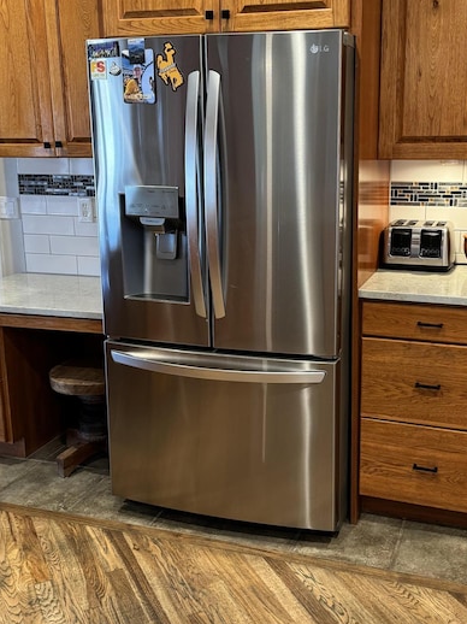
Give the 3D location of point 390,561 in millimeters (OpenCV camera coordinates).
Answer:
(537, 851, 2403)

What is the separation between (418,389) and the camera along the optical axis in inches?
96.1

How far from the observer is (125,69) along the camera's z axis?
234cm

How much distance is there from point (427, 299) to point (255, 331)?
1.95 ft

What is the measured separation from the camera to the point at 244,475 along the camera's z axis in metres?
2.52

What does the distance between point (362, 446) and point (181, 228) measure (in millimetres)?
1025

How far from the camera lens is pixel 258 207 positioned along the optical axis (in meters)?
2.26

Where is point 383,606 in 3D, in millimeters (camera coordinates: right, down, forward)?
(467, 913, 2195)

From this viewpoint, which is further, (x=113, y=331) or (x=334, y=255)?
(x=113, y=331)

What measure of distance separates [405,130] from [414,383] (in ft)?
3.08

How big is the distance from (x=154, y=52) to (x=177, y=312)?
34.3 inches

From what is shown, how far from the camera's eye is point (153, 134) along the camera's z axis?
7.70 feet

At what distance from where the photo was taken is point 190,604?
2.26 metres

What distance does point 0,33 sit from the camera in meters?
3.02

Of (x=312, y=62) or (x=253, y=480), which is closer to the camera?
(x=312, y=62)

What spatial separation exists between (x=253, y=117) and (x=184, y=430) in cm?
113

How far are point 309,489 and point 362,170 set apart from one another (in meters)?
1.12

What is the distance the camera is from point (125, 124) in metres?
2.38

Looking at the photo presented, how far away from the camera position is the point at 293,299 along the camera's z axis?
231 centimetres

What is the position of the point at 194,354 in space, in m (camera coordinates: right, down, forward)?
(-0.13, 0.15, 2.50)
